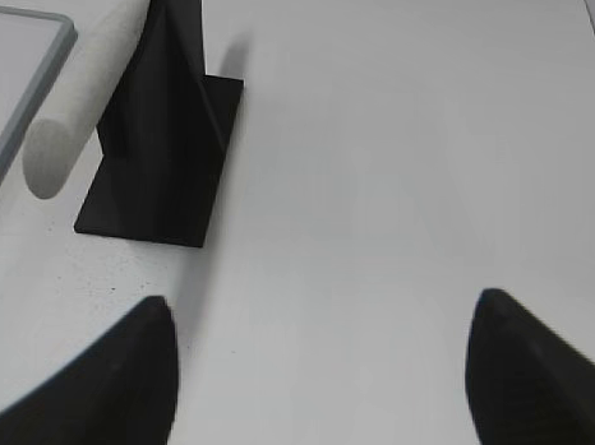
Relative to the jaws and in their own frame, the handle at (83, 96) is 9.7 centimeters to the left, 1.0 centimeters up and 15.9 centimeters forward.
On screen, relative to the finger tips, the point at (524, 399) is lower.
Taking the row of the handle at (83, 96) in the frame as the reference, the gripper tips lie below it.
